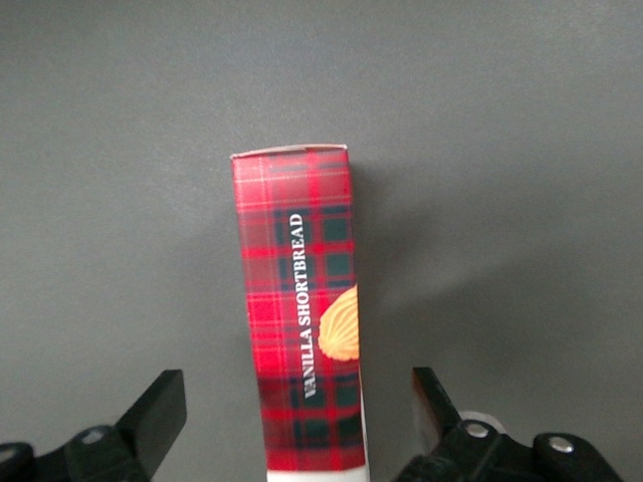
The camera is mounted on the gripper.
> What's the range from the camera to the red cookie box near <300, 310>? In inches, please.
The camera is 5 inches from the red cookie box near <300, 310>.
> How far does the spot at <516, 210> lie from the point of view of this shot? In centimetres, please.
23 centimetres.
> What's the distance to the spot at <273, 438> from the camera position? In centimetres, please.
About 14 centimetres from the camera.
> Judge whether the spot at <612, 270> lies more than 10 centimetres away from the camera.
Yes
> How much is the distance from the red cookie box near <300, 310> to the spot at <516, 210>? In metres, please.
I get 0.15 metres.
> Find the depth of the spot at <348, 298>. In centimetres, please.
14 centimetres.
